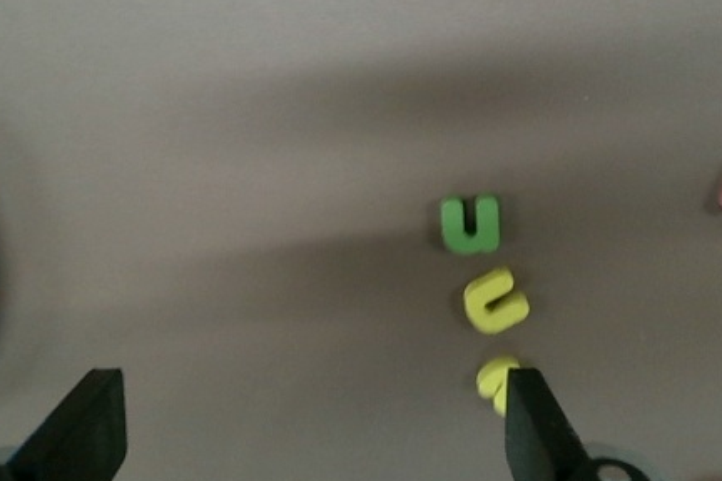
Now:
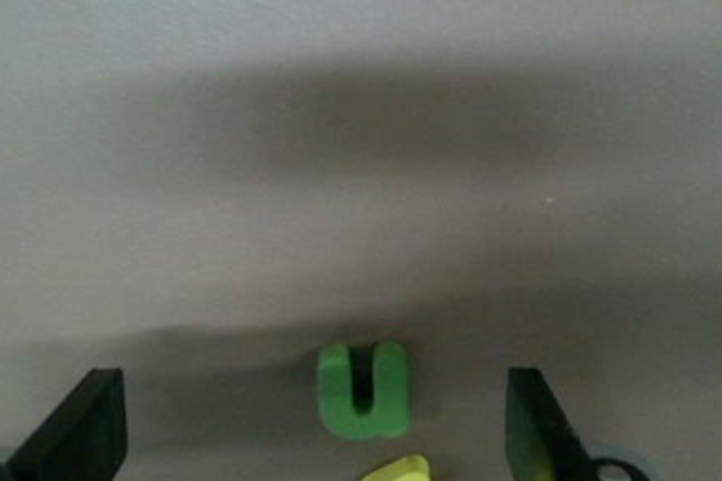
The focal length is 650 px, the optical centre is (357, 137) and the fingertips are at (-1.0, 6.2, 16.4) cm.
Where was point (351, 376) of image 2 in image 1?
[463, 212]
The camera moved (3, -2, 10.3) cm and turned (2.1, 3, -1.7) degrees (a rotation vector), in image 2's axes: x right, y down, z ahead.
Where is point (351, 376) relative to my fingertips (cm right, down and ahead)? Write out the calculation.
In image 1: (463, 212)
Lens distortion: small
Corrected for the turn = (463, 212) rotated by (-2.1, -3, 1.7) degrees = (426, 238)
Parallax in y = 238 − 376 = -138 px
Pixels from centre = 238 − 137 = 101 px
Depth = (focal length × move down − pixels from centre × move ahead) ÷ parallax = (650 × (-2) − 101 × 10.3) ÷ (-138) = (-1300 − 1040.3) ÷ (-138) = -2340.3 ÷ (-138) = 17.0 cm
Right of the camera = (x − centre x) × depth ÷ focal length = (351 − 357) × 17.0 ÷ 650 = -0.2 cm
Down from the camera = (y − centre y) × depth ÷ focal length = (376 − 137) × 17.0 ÷ 650 = 6.3 cm
Offset = (right, down, depth) − fingertips = (-0.2, 6.3, 17.0) − (-1.0, 6.2, 16.4) = (0.8, 0.1, 0.6) cm
Between the fingers? maybe
